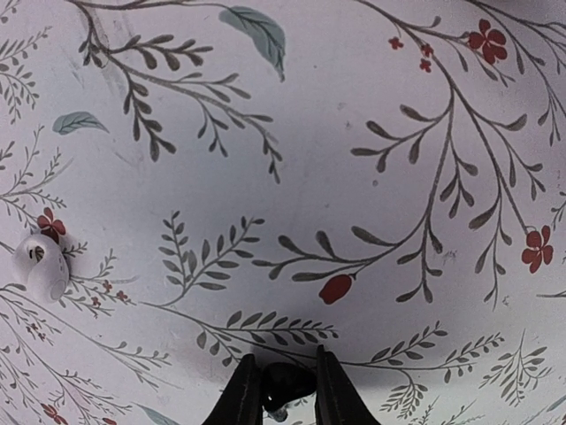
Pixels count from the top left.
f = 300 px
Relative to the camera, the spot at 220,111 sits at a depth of 3.1 inches.
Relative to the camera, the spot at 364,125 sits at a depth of 3.1 inches.
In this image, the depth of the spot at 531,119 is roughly 3.0 inches.
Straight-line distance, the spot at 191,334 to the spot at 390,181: 3.1 inches.
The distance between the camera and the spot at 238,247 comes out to 3.4 inches.
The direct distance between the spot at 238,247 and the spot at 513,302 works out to 4.1 inches.
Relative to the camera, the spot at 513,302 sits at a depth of 3.5 inches.
